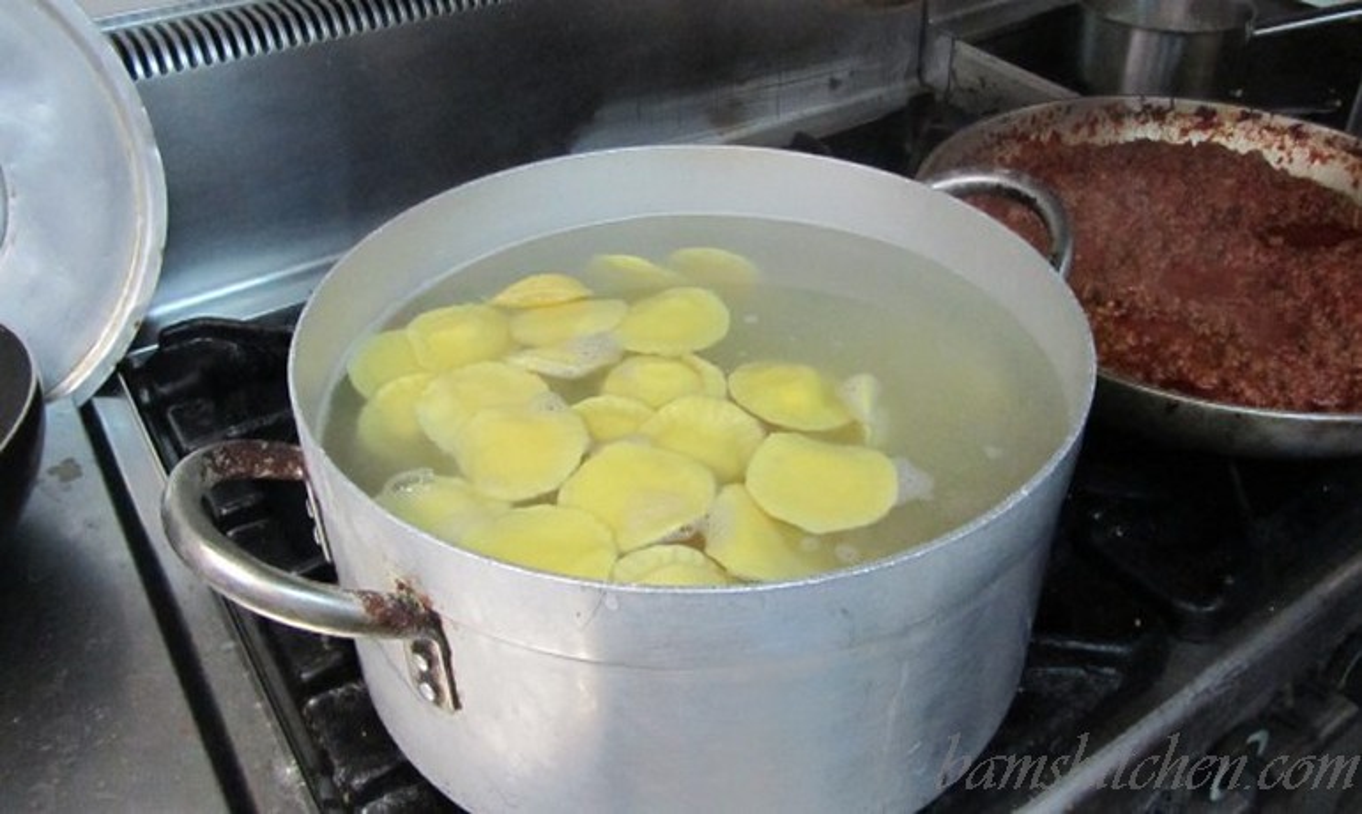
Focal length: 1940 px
The longest visible dimension of the yellow ravioli at (641, 492) is 5.9 centimetres.
The camera is separated from the round pasta piece at (547, 540) by 71.8 centimetres.
From the viewpoint of this photo, the yellow ravioli at (641, 492) is 74.5 centimetres away.
In this image, the depth of the pot handle bracket at (289, 586) is roughly 66.1 centimetres.
The vector from the pot handle bracket at (289, 586) to the round pasta piece at (547, 540) has a length of 10.2 centimetres.
